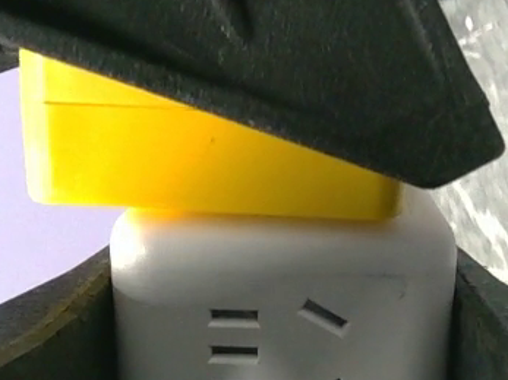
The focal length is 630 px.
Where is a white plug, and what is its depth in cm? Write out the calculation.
Pixel: (283, 312)
Edges: (119, 351), (445, 351)
Apparent size = 445 - 119 = 326 px
Real size ≈ 5.3 cm
Distance = focal length * real size / apparent size = 630 * 5.3 / 326 = 10.2 cm
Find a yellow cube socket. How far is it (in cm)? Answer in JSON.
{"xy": [128, 149], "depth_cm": 9.3}
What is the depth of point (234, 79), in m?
0.079
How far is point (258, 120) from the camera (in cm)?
8.0
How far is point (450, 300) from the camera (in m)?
0.103
